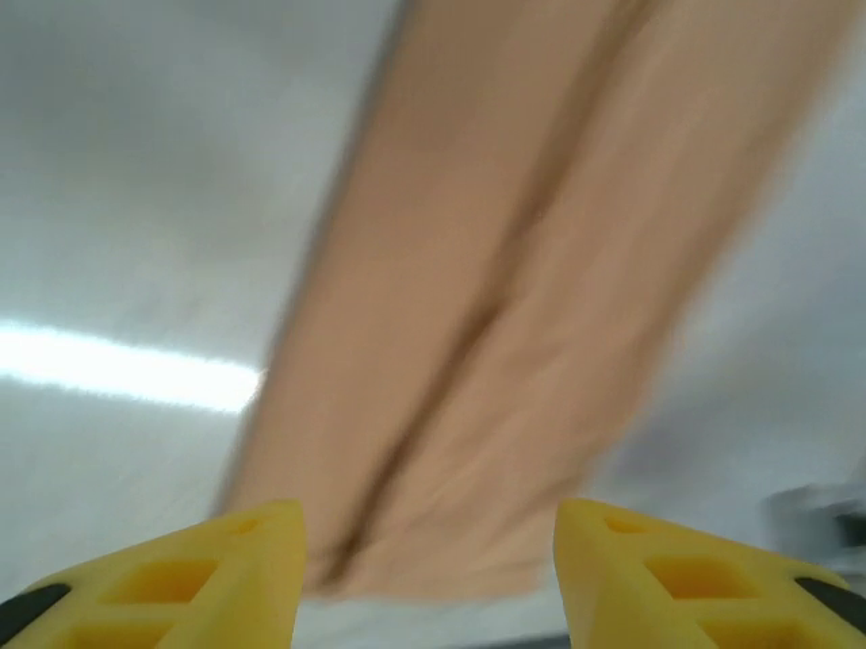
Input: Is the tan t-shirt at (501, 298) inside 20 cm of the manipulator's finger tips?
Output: Yes
